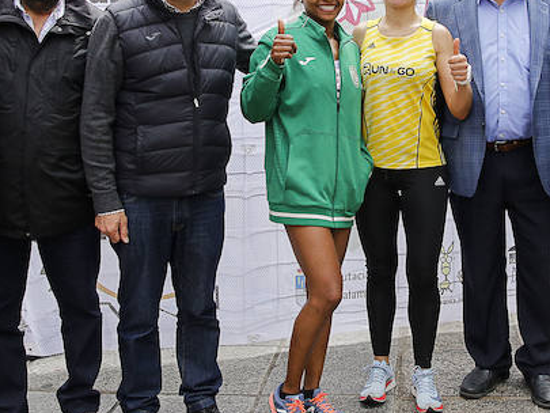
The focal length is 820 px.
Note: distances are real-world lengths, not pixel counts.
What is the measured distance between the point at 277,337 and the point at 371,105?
5.69 ft

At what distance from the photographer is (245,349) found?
4.61m

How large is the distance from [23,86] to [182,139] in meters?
0.63

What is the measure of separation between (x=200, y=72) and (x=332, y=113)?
0.55m

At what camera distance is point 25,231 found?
323 cm

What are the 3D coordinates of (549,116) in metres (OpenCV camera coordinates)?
(1.21, -0.40, 3.51)

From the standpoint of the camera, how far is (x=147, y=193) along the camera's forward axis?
3250 millimetres

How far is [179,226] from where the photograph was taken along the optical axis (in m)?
3.36

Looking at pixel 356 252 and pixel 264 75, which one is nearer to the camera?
pixel 264 75

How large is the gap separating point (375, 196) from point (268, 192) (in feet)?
1.57

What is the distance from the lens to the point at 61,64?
3180 millimetres

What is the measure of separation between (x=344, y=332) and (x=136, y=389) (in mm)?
1653

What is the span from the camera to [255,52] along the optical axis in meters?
3.26

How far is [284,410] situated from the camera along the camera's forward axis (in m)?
3.47

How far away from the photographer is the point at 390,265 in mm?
3590

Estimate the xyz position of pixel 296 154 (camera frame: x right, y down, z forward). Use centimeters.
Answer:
(9, -21, 325)

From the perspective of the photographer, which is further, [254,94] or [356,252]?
[356,252]

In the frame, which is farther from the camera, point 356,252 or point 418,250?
point 356,252

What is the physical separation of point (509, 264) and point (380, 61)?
2113mm

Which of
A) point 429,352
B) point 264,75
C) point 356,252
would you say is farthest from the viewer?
point 356,252

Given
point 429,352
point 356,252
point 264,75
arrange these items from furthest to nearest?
point 356,252, point 429,352, point 264,75

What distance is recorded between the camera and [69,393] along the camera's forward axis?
3509 millimetres

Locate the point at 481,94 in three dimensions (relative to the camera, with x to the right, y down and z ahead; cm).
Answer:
(91, -49, 351)
